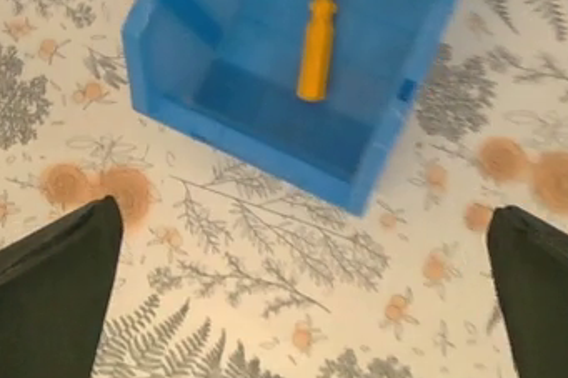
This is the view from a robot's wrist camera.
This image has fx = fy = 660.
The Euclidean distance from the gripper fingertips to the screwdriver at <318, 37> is 28 cm.
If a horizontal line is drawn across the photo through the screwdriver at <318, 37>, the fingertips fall below it.
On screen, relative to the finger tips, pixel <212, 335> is lower.
